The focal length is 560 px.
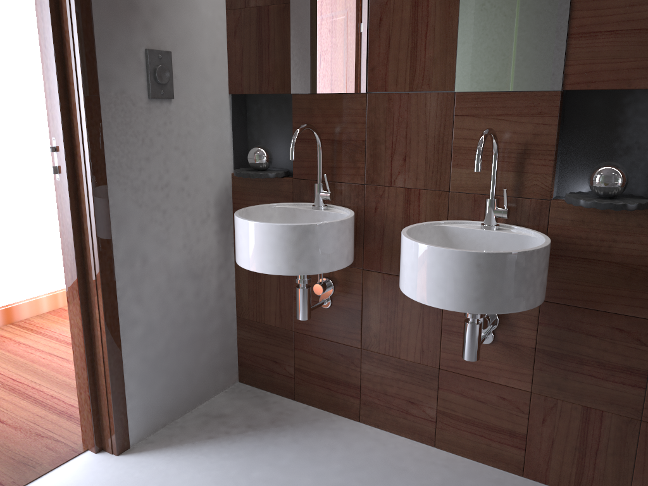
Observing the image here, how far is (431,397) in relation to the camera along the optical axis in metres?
2.04

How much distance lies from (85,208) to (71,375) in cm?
115

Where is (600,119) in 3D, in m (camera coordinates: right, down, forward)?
(0.83, -0.37, 1.68)

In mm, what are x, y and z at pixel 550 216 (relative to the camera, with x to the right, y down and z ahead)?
(684, -79, 1696)

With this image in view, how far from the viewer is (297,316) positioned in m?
2.06

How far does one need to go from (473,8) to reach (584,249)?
0.80m

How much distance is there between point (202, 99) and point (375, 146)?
2.31 ft

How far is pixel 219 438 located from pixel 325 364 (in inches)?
19.5

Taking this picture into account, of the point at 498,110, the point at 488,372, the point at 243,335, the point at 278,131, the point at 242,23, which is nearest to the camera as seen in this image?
the point at 498,110

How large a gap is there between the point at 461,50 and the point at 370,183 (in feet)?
1.75

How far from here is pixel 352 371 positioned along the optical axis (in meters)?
2.21

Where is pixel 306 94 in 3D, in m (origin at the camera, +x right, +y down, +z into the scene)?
(-0.06, -0.55, 2.07)

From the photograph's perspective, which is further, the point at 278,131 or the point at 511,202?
the point at 278,131

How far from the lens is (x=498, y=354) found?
73.6 inches

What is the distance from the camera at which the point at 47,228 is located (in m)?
3.37

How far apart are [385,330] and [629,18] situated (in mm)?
1244

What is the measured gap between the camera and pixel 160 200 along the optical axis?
6.68 ft

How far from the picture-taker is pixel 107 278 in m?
1.88

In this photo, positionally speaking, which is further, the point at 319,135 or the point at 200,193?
the point at 200,193

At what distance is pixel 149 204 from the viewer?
6.55 ft

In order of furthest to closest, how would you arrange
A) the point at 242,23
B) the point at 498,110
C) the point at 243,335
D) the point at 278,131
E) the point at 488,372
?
the point at 243,335 → the point at 278,131 → the point at 242,23 → the point at 488,372 → the point at 498,110

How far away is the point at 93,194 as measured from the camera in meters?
1.80
